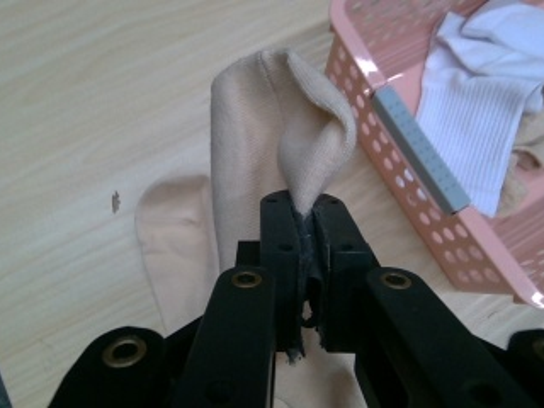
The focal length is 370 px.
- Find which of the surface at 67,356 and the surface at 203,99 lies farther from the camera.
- The surface at 203,99
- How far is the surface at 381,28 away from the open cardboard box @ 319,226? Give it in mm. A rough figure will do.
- Not in the image
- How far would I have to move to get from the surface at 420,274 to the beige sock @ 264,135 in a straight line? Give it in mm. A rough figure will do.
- 188 millimeters
